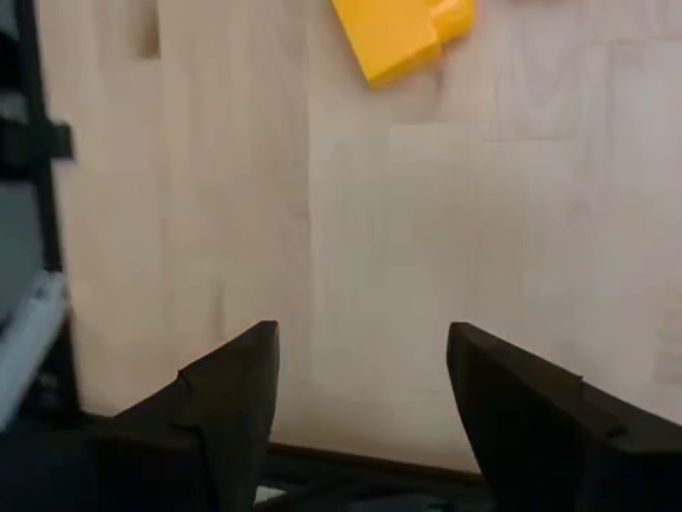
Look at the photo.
Counting only the direction the gripper points, the yellow two-stud block @ (x=398, y=29) is ahead of the jaw tips by 14.0 cm.
For a straight-on approach to the yellow two-stud block @ (x=398, y=29), shift the end effector 2.3 cm right and 8.1 cm up.
